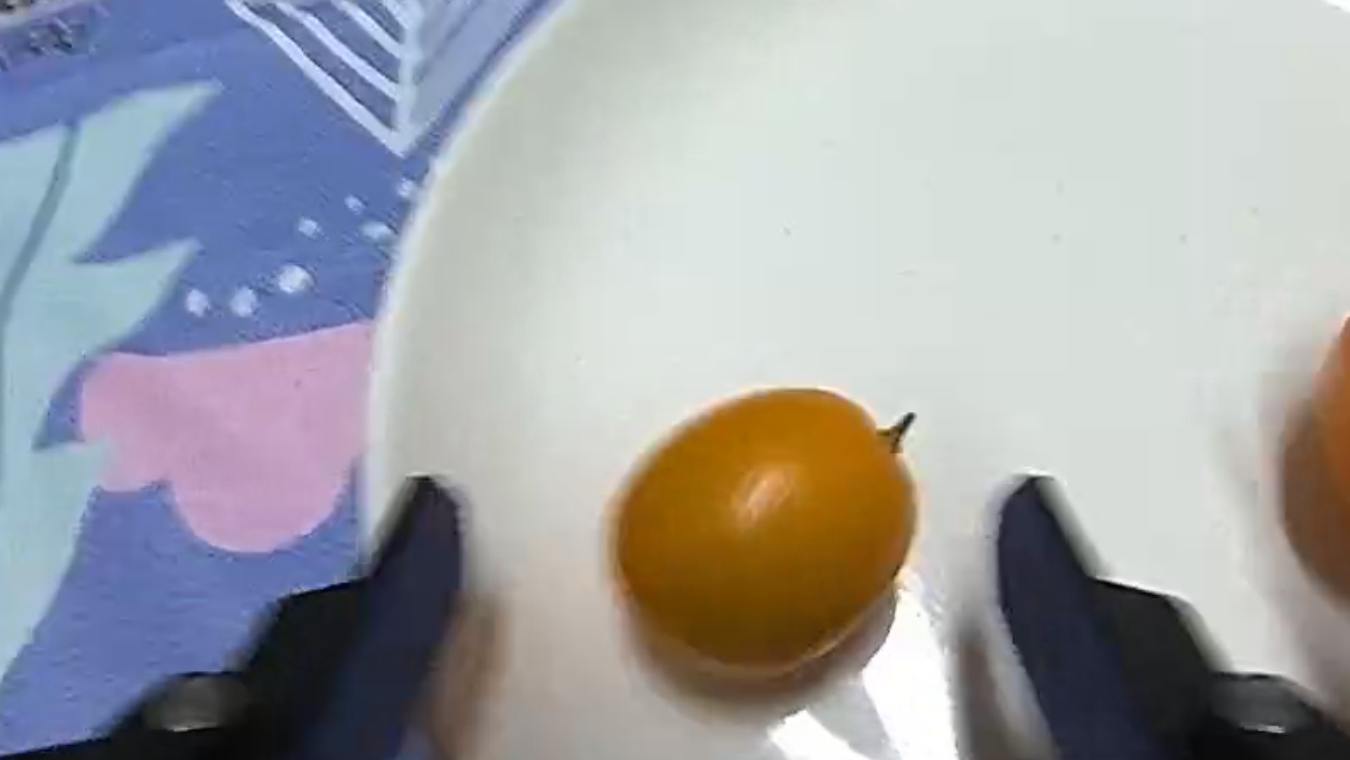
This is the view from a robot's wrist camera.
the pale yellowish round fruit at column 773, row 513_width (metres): 0.04
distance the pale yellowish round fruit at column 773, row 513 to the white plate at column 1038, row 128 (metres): 0.11
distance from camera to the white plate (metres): 0.19
